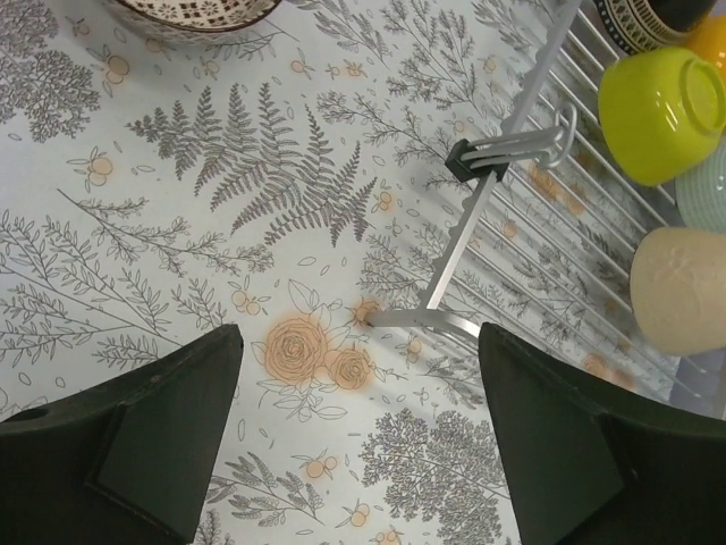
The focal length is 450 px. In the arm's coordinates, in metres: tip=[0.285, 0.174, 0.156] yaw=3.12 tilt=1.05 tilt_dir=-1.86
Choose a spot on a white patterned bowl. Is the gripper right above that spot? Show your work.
White patterned bowl: at (701, 186)
Going straight down, the gripper lands at: (267, 332)
Error right in the image ~ 0.354 m
Error up in the image ~ 0.125 m
Image right, in the arm's axes = (cos(yaw), sin(yaw)) = (cos(3.12), sin(3.12)) = (-1.000, 0.022)
Image up, in the arm's axes = (-sin(yaw), cos(yaw)) = (-0.022, -1.000)
Move = error right * image right + error up * image up = 0.354 * (-1.000, 0.022) + 0.125 * (-0.022, -1.000) = (-0.357, -0.117) m
New position = tip + move = (0.285, 0.174) + (-0.357, -0.117) = (-0.072, 0.057) m
Length of the move = sqrt((-0.357)**2 + (-0.117)**2) = 0.376 m
Lined up (within 0.02 m)? 0.376 >= 0.02, so no
